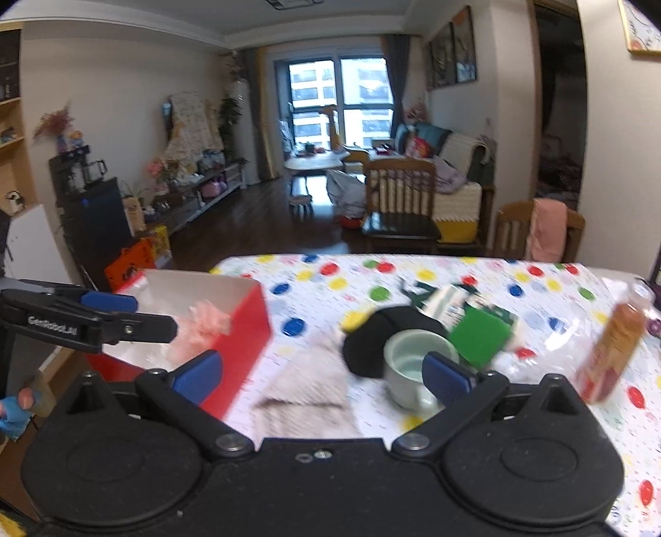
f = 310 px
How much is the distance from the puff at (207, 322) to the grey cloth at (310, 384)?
6.5 inches

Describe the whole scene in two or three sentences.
A robot gripper with black arms and blue tips reaches over a table covered in a white cloth with colourful spots. On the table are a red and white box, a light-coloured cloth, a pale mug, a green item, a black item and a bottle. Behind it is a living room with wooden chairs, a sofa and a bright window.

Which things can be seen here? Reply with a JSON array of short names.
["robot gripper", "spotted tablecloth", "red and white box", "pink puff", "light-coloured cloth", "mug", "green item", "black item", "bottle", "wooden chairs", "sofa", "window", "curtains"]

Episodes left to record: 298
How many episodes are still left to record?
298 episodes

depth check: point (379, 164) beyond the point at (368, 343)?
yes

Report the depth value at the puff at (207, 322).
15.9 inches

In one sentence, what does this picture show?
It shows a robot gripper over a cluttered dining table with a colourful spotted cloth, in a home with a living area behind.

